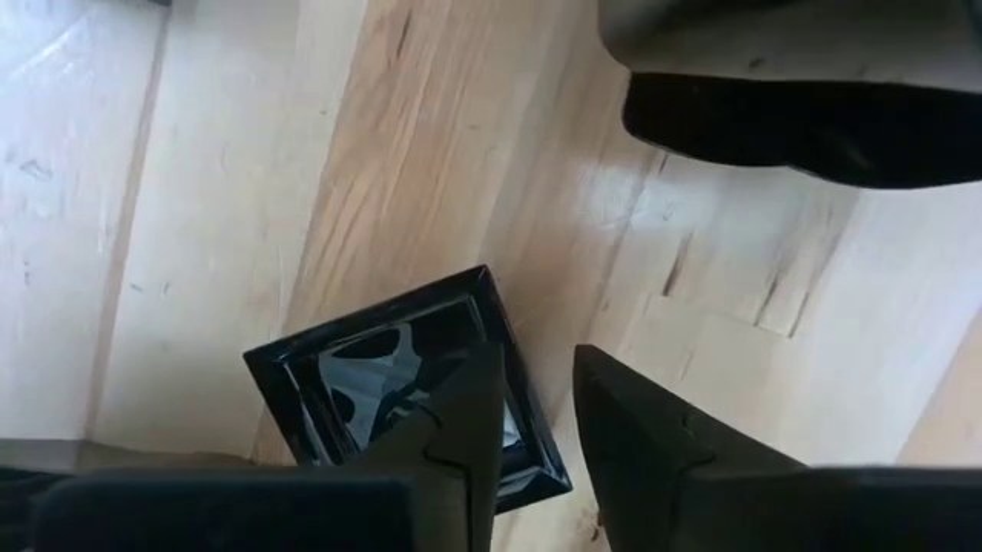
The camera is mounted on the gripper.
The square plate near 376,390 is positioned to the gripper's left.
